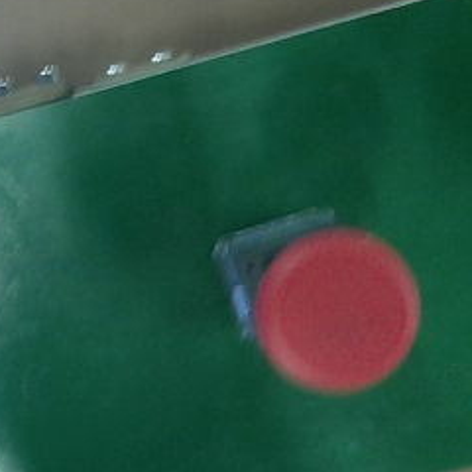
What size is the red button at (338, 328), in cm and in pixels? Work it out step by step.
True span ~ 4.3 cm
Edges: (338, 229), (338, 392)
Span in the image = 392 - 229 = 163 px
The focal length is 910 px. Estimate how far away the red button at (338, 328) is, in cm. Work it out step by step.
Distance from the camera = focal length * true span / span in the image = 910 * 4.3 / 163 = 24.0 cm
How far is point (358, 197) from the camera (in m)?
0.28
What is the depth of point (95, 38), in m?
0.35
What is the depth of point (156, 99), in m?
0.28
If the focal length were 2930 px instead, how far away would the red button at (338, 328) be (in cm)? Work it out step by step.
Distance from the camera = focal length * true span / span in the image = 2930 * 4.3 / 163 = 77.3 cm
